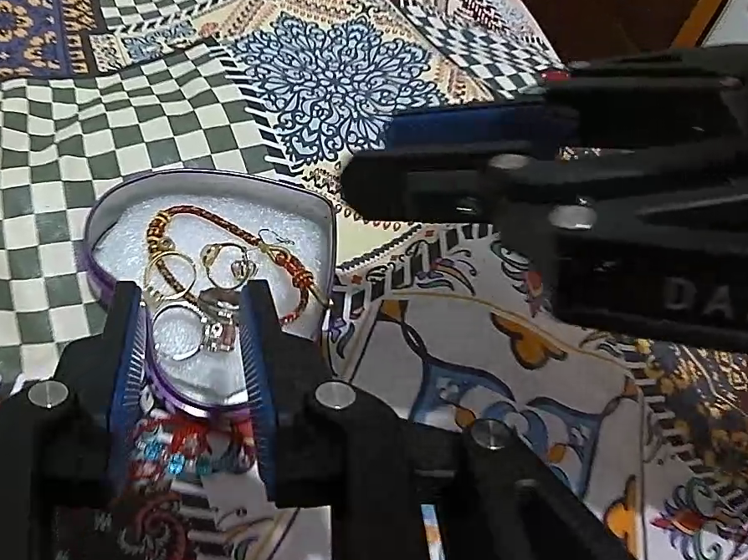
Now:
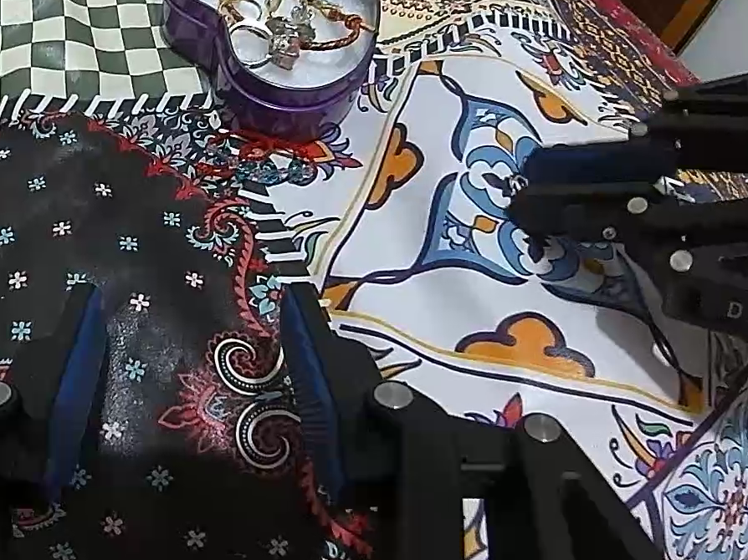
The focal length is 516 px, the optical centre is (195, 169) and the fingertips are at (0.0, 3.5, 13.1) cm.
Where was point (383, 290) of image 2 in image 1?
out of view
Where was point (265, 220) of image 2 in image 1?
[198, 518]
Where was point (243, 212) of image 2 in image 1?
[175, 508]
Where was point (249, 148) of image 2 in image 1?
[183, 434]
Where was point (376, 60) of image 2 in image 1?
[333, 295]
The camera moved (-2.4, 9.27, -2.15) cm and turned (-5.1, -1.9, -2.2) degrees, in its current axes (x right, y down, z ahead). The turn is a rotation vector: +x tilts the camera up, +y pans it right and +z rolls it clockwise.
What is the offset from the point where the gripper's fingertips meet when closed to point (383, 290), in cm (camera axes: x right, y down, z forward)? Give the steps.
Match in image 1: out of view, so can't triangulate
Estimated depth ≈ 14.7 cm
Right of the camera ≈ 5.8 cm
Down from the camera ≈ 3.7 cm
From the fingertips = (right, down, depth) − fingertips = (5.8, 3.7, 14.7) − (0.0, 3.5, 13.1) = (5.8, 0.2, 1.6) cm
If I closed now, would that point be between the fingertips? no
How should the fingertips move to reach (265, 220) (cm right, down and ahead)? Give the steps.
Match in image 1: (198, 518)
Lens distortion: too large to triangulate
Estimated depth ≈ 18.6 cm
Right of the camera = (x − centre x) × depth ÷ focal length = (265 − 195) × 18.6 ÷ 516 = 2.5 cm
Down from the camera = (y − centre y) × depth ÷ focal length = (220 − 169) × 18.6 ÷ 516 = 1.8 cm
From the fingertips = (right, down, depth) − fingertips = (2.5, 1.8, 18.6) − (0.0, 3.5, 13.1) = (2.5, -1.7, 5.5) cm
If I closed now, would that point be between the fingertips? no
